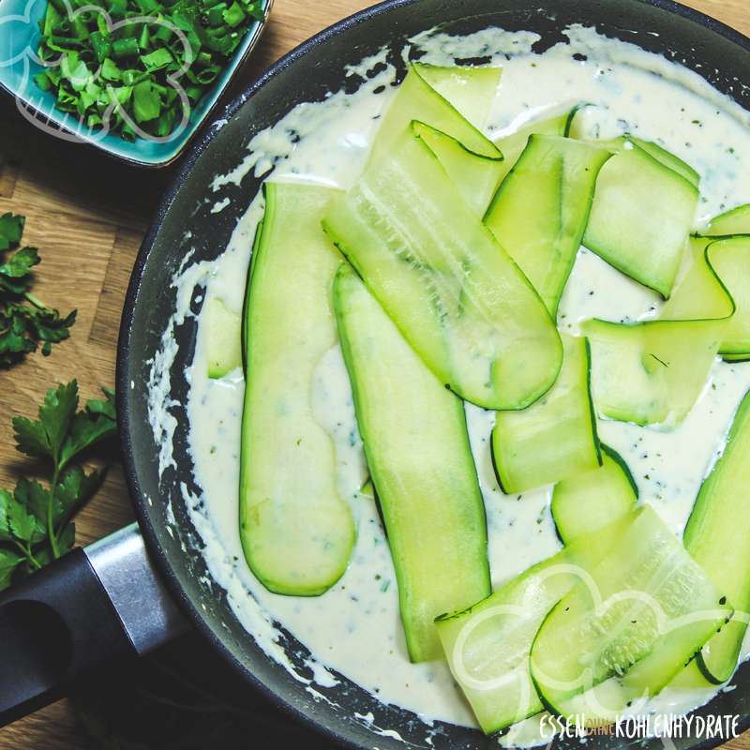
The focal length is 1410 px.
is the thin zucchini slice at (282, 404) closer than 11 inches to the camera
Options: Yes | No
No
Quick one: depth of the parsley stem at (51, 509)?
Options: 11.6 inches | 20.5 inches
20.5 inches
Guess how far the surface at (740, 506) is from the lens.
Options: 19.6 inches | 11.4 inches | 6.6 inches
19.6 inches
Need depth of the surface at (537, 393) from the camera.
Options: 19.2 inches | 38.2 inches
19.2 inches
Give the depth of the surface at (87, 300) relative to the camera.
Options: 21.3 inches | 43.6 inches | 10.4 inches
21.3 inches
